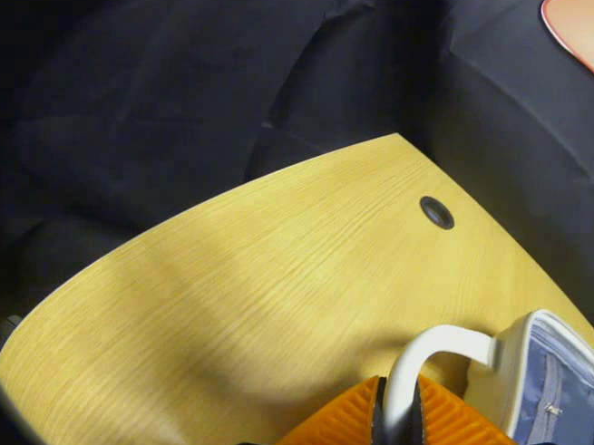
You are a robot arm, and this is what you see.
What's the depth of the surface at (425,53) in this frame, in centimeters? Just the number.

37.4

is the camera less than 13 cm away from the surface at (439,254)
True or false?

False.

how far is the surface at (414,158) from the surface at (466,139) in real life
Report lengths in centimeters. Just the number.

9.4

